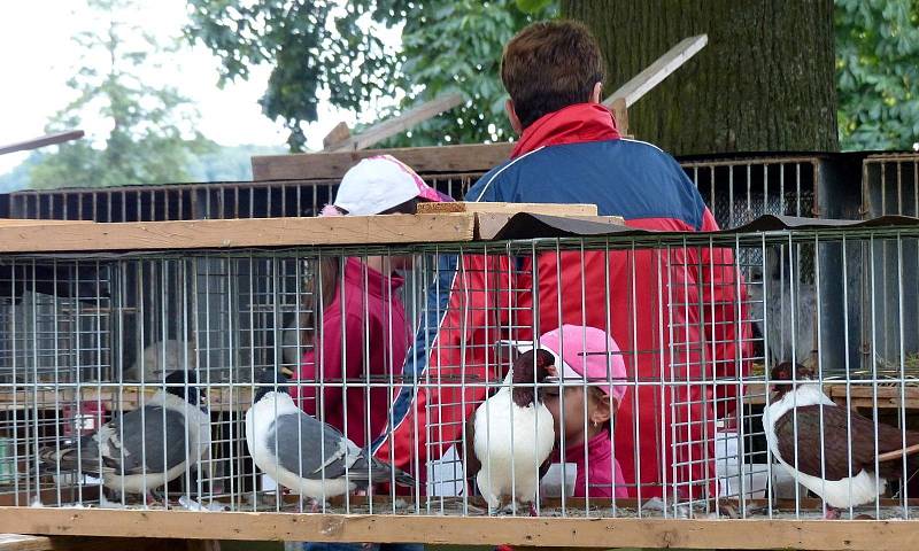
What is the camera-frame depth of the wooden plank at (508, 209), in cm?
603.1
